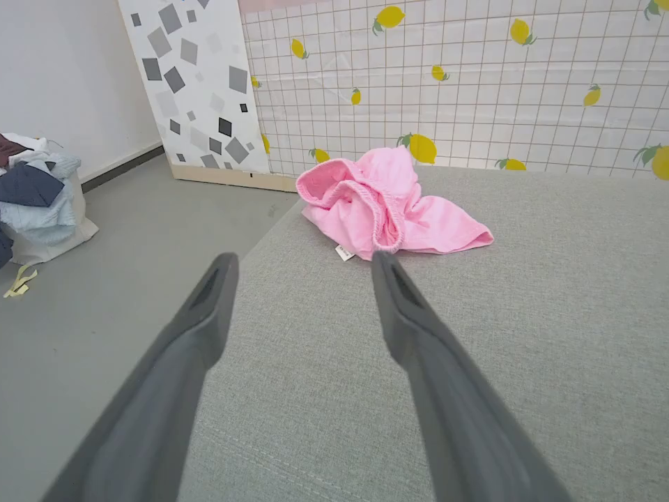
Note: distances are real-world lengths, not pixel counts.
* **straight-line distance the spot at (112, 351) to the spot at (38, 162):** 72.0 centimetres
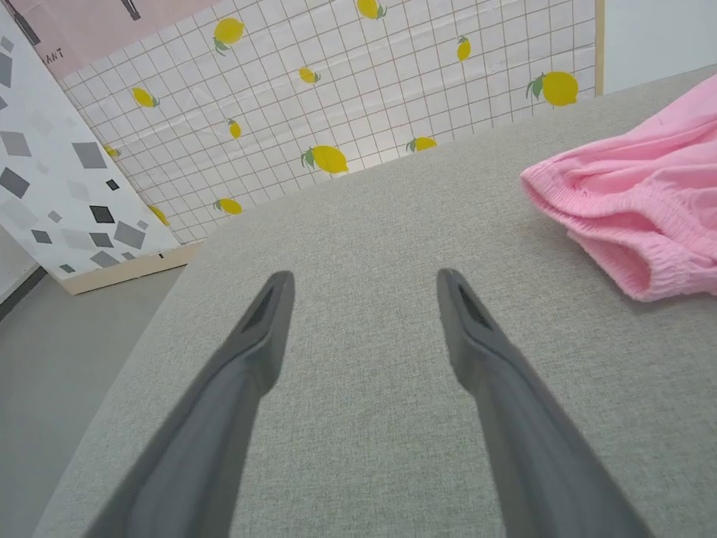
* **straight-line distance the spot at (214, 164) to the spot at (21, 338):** 105.0 centimetres
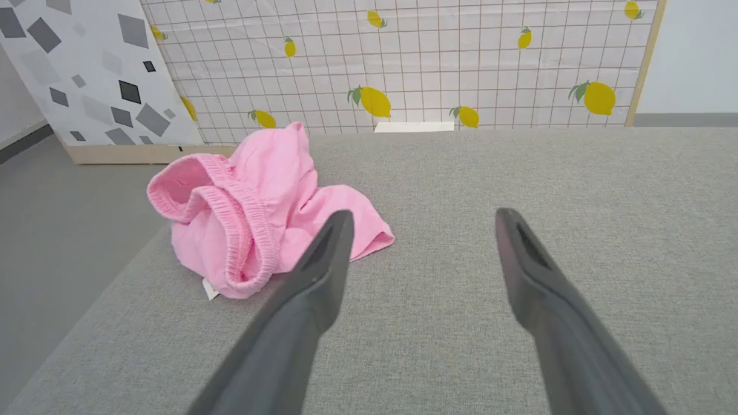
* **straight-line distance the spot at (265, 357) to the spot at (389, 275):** 23.0 centimetres
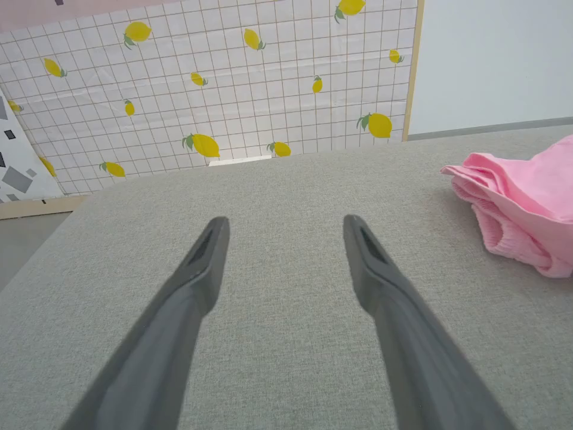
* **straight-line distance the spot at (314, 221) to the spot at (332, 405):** 17.8 centimetres
